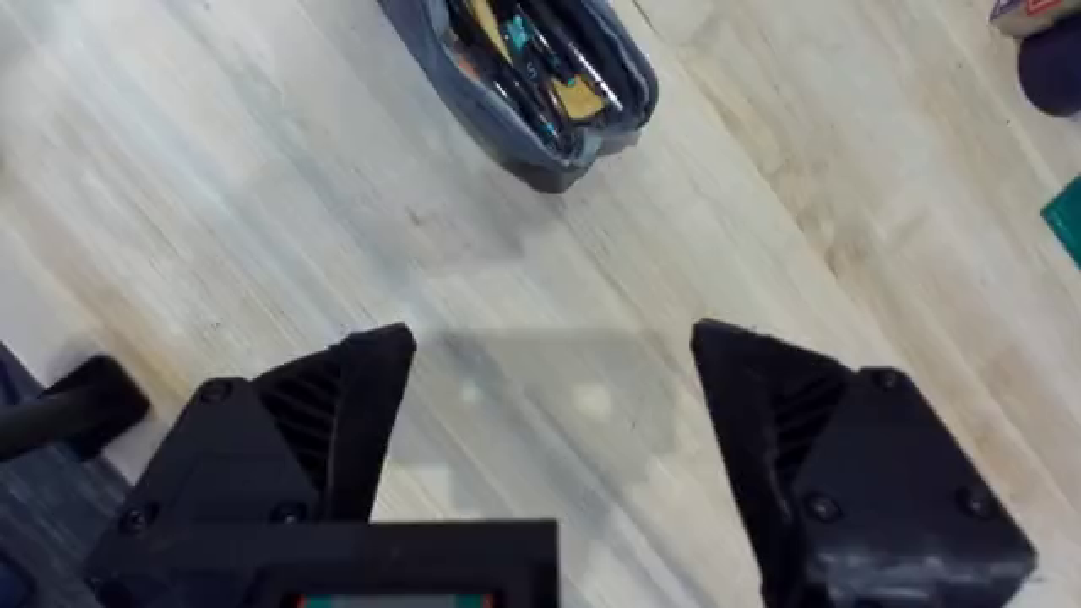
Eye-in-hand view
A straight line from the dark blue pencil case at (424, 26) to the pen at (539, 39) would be 0.071 metres long.
